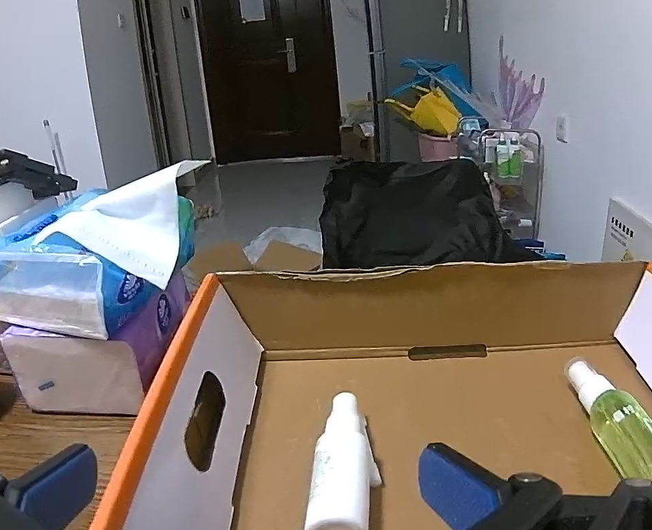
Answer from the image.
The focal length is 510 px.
Quick check: how far is pixel <10, 291> from pixel <380, 343>? Use mm. Roughly is fine. Tell me briefly.
Straight-line distance, pixel <10, 291> to pixel <380, 343>: 253 mm.
Guess how far pixel <289, 9> is from the lens. Use mm. Roughly is fine. Answer in a sentence.
Measured from the camera, pixel <289, 9> is 4074 mm away.
depth of pixel <218, 190> relative to pixel <57, 406>, how much more
Use mm. Roughly is fine. Answer in a sentence.
Compared with pixel <57, 406>, pixel <218, 190> is farther from the lens by 3447 mm.
Along the viewing direction, how far away is pixel <10, 291>? Use mm. Roughly is fine. Answer in a sentence.
Pixel <10, 291> is at a depth of 275 mm.
Checking: how far is pixel <102, 152> from my camera right now? Use mm. Roughly is fine. Answer in a sentence.
Along the camera's viewing axis, pixel <102, 152> is 2412 mm out.
Pixel <613, 332> — depth? Use mm. Roughly is fine. Answer in a sentence.
The depth of pixel <613, 332> is 351 mm.
Taking depth into account, what's the distance between pixel <102, 152> and pixel <57, 406>? Use mm. Roughly is fine. Answer in a sentence.
Measured in 3D, the distance from pixel <102, 152> to pixel <57, 406> is 2421 mm.
